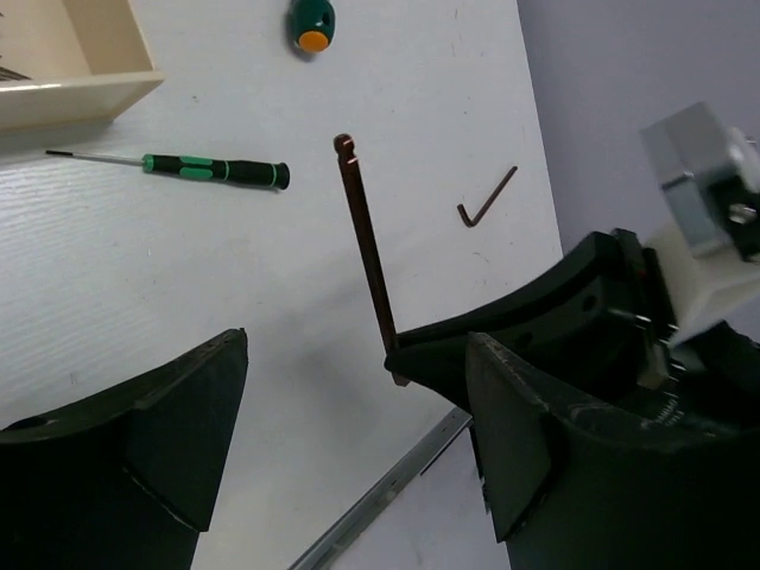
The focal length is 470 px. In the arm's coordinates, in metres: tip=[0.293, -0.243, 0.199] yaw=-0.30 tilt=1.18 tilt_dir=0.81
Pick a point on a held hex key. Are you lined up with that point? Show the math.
Held hex key: at (366, 249)
Where the gripper would land if lowered straight down: (135, 335)
Gap right in the picture ≈ 0.041 m
Gap up in the picture ≈ 0.039 m
Picture right, in the arm's axes = (cos(yaw), sin(yaw)) = (cos(-0.30), sin(-0.30)) = (0.955, -0.296)
Picture up, in the arm's axes = (-sin(yaw), cos(yaw)) = (0.296, 0.955)
Move = gap right × picture right + gap up × picture up = 0.041 × (0.955, -0.296) + 0.039 × (0.296, 0.955) = (0.051, 0.025) m
Goal = tip + move = (0.293, -0.243) + (0.051, 0.025) = (0.344, -0.218) m
Length of the move = √(0.051² + 0.025²) = 0.057 m
Lined up (within 0.02 m)? 0.057 ≥ 0.02, so no
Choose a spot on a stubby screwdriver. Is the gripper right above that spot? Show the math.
Stubby screwdriver: at (312, 21)
Where the gripper would land if lowered straight down: (135, 335)
Gap right in the picture ≈ 0.098 m
Gap up in the picture ≈ 0.228 m
Picture right, in the arm's axes = (cos(yaw), sin(yaw)) = (cos(-0.30), sin(-0.30)) = (0.955, -0.296)
Picture up, in the arm's axes = (-sin(yaw), cos(yaw)) = (0.296, 0.955)
Move = gap right × picture right + gap up × picture up = 0.098 × (0.955, -0.296) + 0.228 × (0.296, 0.955) = (0.161, 0.189) m
Goal = tip + move = (0.293, -0.243) + (0.161, 0.189) = (0.454, -0.054) m
Length of the move = √(0.161² + 0.189²) = 0.248 m
Lined up (within 0.02 m)? 0.248 ≥ 0.02, so no
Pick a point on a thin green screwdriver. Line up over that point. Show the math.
Thin green screwdriver: at (220, 169)
Where the gripper would land if lowered straight down: (135, 335)
Gap right in the picture ≈ 0.042 m
Gap up in the picture ≈ 0.108 m
Picture right, in the arm's axes = (cos(yaw), sin(yaw)) = (cos(-0.30), sin(-0.30)) = (0.955, -0.296)
Picture up, in the arm's axes = (-sin(yaw), cos(yaw)) = (0.296, 0.955)
Move = gap right × picture right + gap up × picture up = 0.042 × (0.955, -0.296) + 0.108 × (0.296, 0.955) = (0.072, 0.091) m
Goal = tip + move = (0.293, -0.243) + (0.072, 0.091) = (0.365, -0.152) m
Length of the move = √(0.072² + 0.091²) = 0.116 m
Already lined up (within 0.02 m)? 0.116 ≥ 0.02, so no
